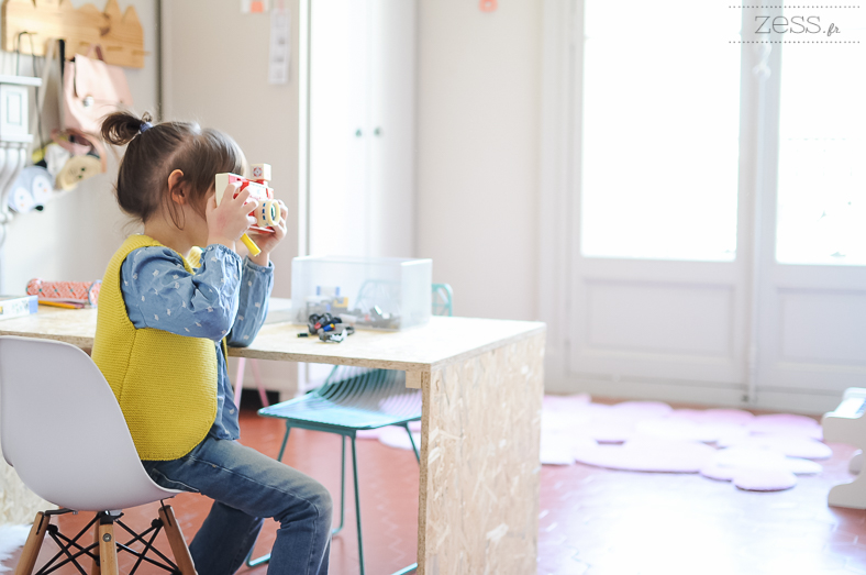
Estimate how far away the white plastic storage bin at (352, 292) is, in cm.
219.9
